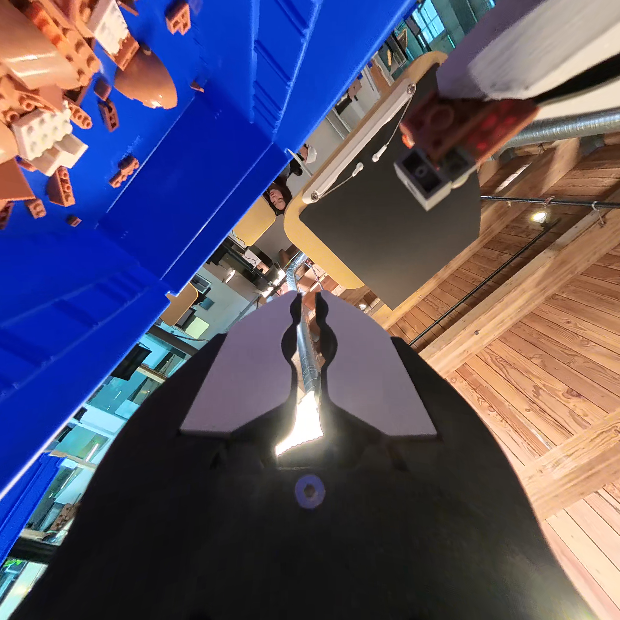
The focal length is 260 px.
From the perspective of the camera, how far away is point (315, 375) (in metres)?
3.189

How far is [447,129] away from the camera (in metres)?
0.072

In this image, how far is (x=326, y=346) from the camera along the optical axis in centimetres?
9.7

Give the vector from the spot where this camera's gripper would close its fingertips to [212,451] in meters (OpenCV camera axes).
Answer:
(-0.022, 0.041, -0.085)

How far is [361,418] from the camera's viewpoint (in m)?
0.067

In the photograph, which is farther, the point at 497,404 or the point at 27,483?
the point at 497,404

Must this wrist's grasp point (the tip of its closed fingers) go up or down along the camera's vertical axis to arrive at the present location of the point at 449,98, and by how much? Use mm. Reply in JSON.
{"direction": "up", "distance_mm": 49}

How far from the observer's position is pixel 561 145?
3.084m

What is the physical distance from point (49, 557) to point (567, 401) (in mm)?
2987

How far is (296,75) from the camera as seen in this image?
0.144 metres

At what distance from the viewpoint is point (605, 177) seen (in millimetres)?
2794

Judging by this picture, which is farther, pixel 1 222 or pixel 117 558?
pixel 1 222

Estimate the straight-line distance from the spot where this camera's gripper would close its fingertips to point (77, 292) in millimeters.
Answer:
168

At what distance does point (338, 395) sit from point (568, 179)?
182.76 inches

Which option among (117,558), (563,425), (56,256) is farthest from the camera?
(563,425)

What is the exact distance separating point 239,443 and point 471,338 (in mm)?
3001

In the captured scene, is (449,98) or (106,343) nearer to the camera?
(449,98)

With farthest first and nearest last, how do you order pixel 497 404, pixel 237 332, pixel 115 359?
pixel 497 404
pixel 115 359
pixel 237 332

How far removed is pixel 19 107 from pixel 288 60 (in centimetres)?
12.1

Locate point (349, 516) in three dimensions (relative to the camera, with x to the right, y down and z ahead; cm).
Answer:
(0.7, 3.7, 4.7)

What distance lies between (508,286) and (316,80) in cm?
296.8

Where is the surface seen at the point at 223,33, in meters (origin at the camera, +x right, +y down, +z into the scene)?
(-0.051, -0.164, 0.154)

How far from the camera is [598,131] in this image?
242.0 centimetres

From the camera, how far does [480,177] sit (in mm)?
4271

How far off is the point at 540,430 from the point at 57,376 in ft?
8.976

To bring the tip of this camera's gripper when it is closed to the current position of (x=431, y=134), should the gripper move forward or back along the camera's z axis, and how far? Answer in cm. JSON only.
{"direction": "back", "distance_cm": 7.1}

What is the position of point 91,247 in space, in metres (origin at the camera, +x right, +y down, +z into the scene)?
(-0.197, -0.056, 0.235)
